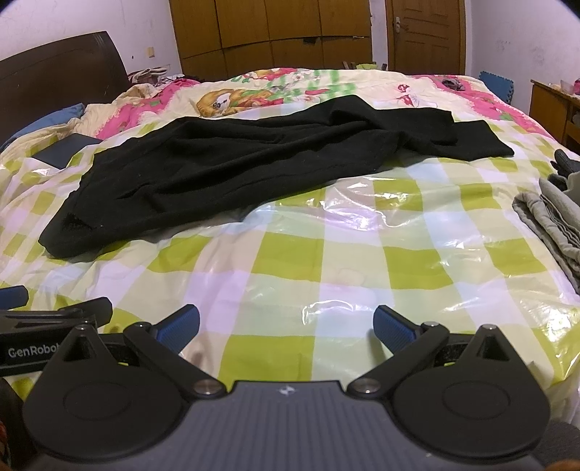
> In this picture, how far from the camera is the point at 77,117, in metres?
0.736 metres
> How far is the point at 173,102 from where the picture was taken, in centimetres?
91.8 centimetres
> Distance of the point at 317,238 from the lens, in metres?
0.249 metres
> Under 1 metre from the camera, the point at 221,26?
No
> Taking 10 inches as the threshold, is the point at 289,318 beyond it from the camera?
No
